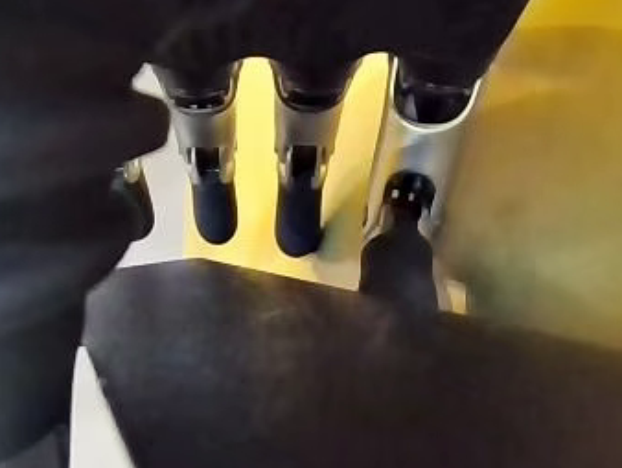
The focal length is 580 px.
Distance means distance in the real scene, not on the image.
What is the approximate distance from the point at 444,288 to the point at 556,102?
4.8 cm

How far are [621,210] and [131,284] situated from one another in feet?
0.384

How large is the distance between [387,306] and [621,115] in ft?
0.189

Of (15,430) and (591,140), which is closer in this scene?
(15,430)

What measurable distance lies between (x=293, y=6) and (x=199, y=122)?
64mm

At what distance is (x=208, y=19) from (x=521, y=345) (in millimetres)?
61

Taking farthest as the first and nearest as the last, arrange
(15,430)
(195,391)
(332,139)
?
(332,139) → (195,391) → (15,430)

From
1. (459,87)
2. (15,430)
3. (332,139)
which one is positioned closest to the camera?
(15,430)

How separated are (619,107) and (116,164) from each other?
0.099m

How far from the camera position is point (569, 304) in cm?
12.2

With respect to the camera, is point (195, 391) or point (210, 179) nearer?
point (195, 391)

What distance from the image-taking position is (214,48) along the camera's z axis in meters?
0.088

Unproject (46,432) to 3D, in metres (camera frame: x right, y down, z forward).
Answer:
(-0.029, 0.021, 0.059)

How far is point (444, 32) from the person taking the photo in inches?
3.44

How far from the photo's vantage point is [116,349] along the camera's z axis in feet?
0.329

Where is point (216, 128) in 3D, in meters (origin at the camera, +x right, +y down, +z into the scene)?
(-0.023, -0.025, 0.143)

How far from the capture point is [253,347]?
8.7 centimetres

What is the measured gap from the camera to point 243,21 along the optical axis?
82 millimetres

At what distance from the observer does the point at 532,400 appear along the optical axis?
0.239 feet

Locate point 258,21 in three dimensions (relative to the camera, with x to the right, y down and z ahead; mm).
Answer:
(-7, -28, 82)

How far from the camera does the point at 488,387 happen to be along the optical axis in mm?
75

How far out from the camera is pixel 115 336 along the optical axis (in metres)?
0.108
